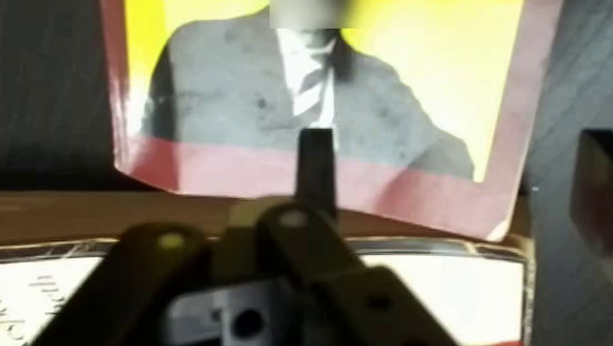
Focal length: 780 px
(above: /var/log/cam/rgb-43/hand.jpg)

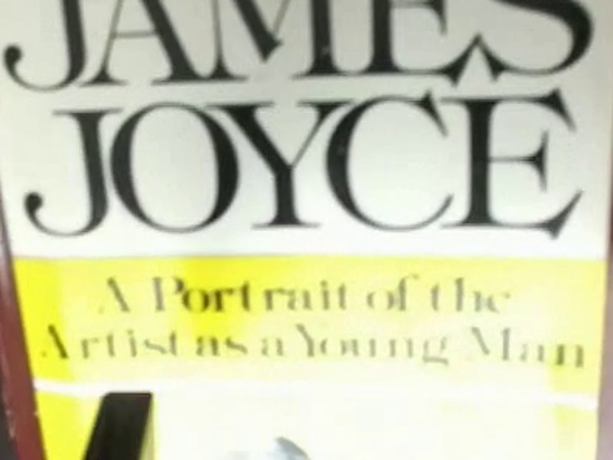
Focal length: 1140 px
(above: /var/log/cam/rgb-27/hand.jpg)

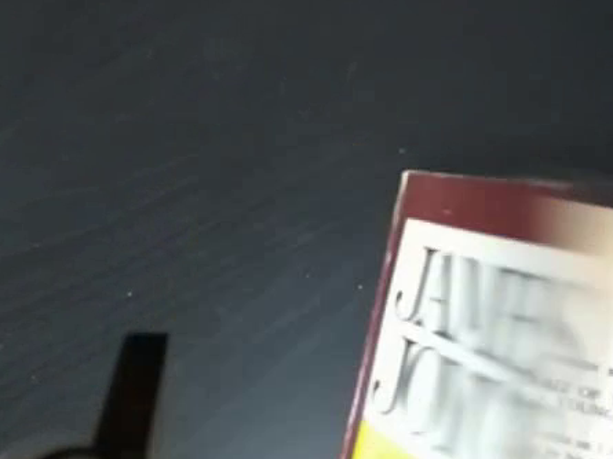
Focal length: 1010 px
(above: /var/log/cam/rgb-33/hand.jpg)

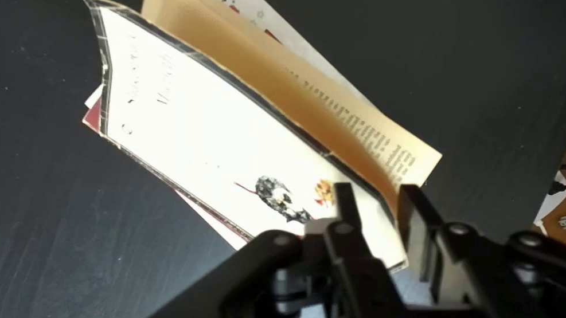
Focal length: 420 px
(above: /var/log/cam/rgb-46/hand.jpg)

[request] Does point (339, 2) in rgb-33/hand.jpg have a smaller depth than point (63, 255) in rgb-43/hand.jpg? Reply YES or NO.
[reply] NO.
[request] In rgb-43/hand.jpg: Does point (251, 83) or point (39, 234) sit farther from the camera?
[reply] Point (39, 234).
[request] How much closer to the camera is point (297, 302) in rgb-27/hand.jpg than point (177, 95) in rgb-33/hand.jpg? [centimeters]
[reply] 10.4 cm.
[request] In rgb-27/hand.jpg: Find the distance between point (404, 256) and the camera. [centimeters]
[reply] About 17.2 cm.
